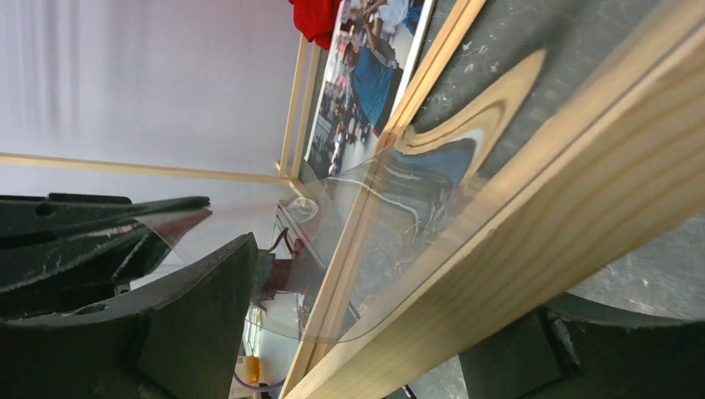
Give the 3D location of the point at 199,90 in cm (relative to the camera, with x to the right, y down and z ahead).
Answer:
(-32.4, -23.8, 76.9)

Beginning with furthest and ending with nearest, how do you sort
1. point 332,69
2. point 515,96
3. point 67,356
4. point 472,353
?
point 332,69 → point 515,96 → point 472,353 → point 67,356

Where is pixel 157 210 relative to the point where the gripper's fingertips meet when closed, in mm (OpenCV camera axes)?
(-108, -11, 54)

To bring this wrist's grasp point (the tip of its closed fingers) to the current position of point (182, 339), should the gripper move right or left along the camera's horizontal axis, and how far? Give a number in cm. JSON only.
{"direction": "left", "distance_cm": 3.8}

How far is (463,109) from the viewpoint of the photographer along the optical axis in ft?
1.099

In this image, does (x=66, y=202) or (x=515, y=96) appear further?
(x=515, y=96)

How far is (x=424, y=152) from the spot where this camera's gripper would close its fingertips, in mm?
233

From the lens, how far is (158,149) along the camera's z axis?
790 millimetres

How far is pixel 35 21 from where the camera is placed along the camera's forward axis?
645 millimetres

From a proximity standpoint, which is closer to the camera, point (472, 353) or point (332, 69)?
point (472, 353)

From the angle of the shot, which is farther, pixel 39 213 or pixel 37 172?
pixel 37 172

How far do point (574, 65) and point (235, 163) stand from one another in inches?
29.88

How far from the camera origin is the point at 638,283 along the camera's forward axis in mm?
199

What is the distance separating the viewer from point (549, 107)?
25.4 centimetres

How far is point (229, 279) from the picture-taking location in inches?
4.46

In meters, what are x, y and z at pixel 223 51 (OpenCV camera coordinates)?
(-0.268, -0.315, 0.752)

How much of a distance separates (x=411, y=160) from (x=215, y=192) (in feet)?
2.068

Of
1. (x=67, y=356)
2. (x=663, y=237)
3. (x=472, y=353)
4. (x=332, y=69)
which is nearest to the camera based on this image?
(x=67, y=356)

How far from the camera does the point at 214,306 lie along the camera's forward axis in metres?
0.102

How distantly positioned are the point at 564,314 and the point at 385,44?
18.33 inches

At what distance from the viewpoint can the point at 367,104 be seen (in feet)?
1.673

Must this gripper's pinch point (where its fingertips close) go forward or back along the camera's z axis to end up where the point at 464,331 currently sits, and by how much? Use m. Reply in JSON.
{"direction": "back", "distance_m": 0.067}

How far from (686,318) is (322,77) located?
2.119 ft

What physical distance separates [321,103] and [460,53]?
38.0 centimetres

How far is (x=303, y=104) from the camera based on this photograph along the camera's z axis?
2.444ft

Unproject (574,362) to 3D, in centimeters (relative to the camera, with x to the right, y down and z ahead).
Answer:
(3.7, 2.7, 5.9)

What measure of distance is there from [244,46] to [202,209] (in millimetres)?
657
